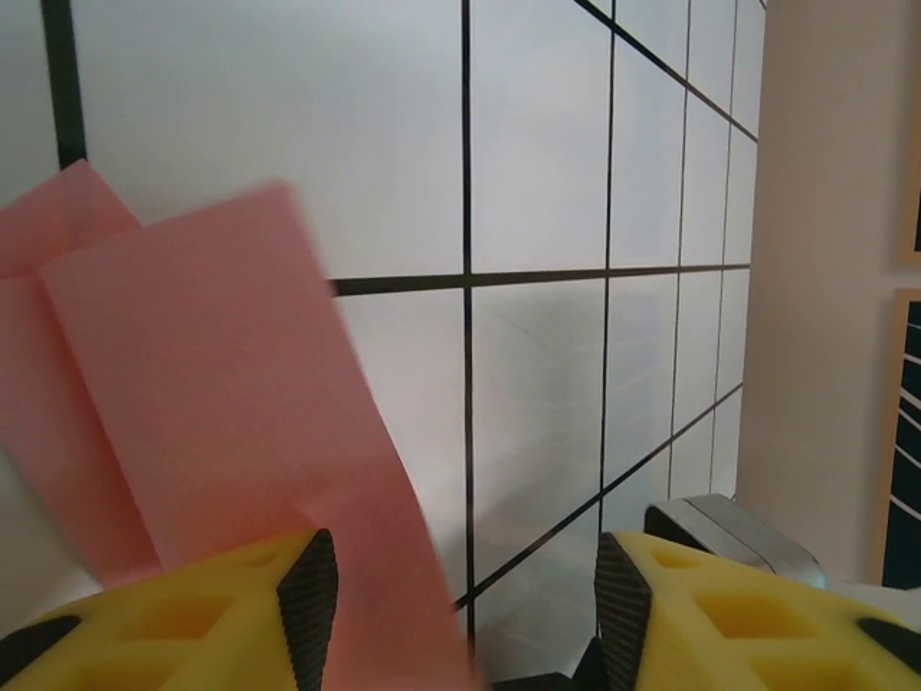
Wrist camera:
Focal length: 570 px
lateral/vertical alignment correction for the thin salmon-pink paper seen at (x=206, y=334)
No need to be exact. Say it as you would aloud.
left: five centimetres, then up: three centimetres
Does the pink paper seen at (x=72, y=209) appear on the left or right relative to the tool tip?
left
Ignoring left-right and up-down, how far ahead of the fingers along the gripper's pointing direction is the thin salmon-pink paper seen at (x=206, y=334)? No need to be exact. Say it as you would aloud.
three centimetres
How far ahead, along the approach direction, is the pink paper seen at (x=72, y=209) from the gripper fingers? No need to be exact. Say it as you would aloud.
two centimetres
